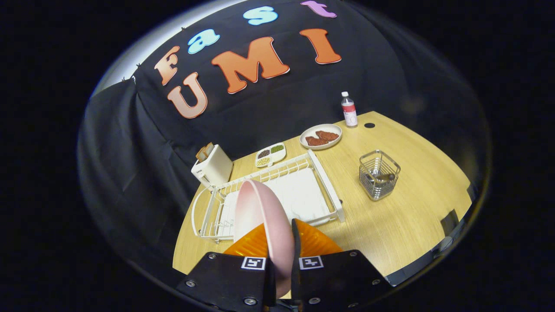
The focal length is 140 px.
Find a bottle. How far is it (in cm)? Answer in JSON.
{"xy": [348, 109], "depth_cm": 53.5}
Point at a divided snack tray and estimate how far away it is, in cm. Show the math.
Position in the image: (270, 155)
Opposite edges: (255, 162), (286, 149)
Size in pixels = √((286 − 255)² + (162 − 149)²) = 34 px
True size ≈ 16.2 cm
Depth = focal length × true size ÷ size in pixels = 140 × 16.2 ÷ 34 = 66.7 cm
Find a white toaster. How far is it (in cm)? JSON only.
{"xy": [212, 167], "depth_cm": 53.9}
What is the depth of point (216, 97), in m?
0.65
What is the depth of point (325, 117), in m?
0.73
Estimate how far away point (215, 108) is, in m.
0.69
